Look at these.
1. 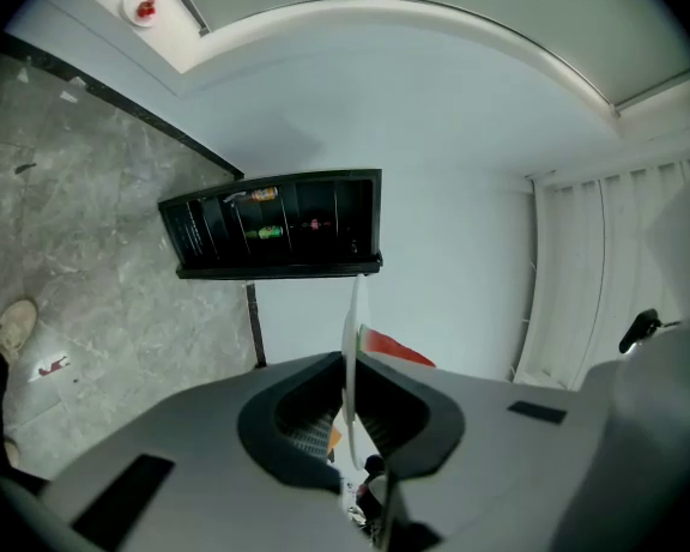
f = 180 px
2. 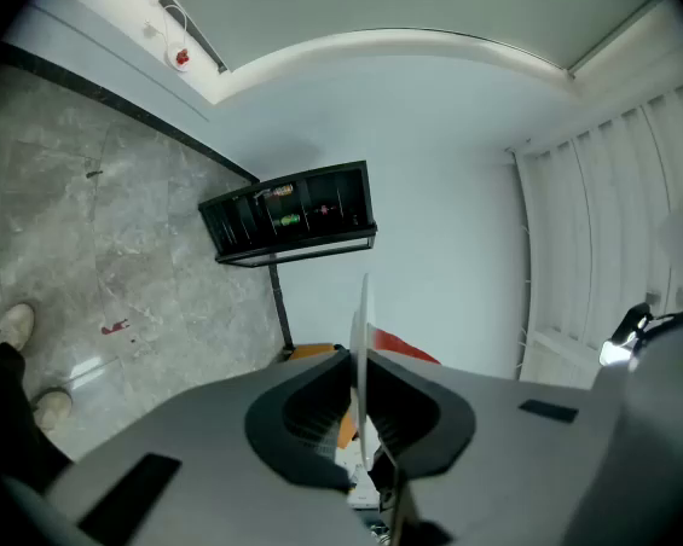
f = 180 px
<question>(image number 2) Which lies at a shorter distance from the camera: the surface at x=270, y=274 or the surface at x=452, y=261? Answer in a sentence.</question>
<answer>The surface at x=452, y=261 is nearer the lens.</answer>
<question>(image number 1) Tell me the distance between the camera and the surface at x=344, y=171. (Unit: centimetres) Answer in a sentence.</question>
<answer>It's roughly 56.2 centimetres from the lens.</answer>
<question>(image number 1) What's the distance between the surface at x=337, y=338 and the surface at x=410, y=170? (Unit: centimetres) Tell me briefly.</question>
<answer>Just about 141.0 centimetres.</answer>
